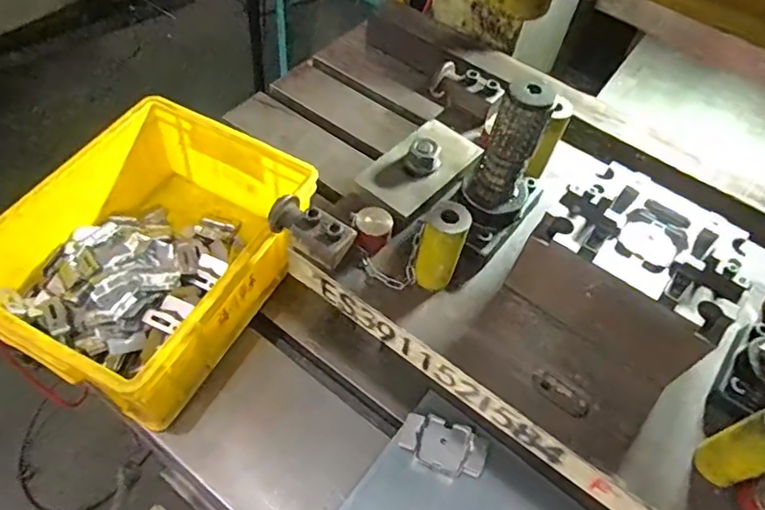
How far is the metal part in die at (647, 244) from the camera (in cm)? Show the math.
Opposite edges: (621, 229), (677, 254)
Real size ≈ 5.7 cm
Size in pixels = √((677 − 621)² + (254 − 229)²) = 61 px
Focal length ≈ 560 px
Distance = focal length × real size / size in pixels = 560 × 5.7 / 61 = 52.3 cm
